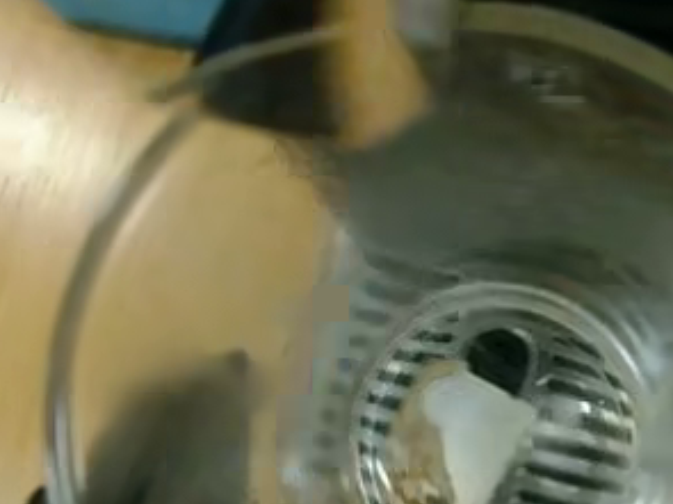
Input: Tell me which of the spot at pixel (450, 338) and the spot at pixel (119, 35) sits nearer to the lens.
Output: the spot at pixel (450, 338)
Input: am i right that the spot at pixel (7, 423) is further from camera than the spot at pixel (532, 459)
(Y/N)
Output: Y
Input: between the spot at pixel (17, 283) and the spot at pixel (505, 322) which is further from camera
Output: the spot at pixel (17, 283)
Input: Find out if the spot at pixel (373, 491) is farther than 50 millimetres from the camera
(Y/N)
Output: Y
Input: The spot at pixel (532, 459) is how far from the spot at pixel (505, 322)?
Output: 28 millimetres
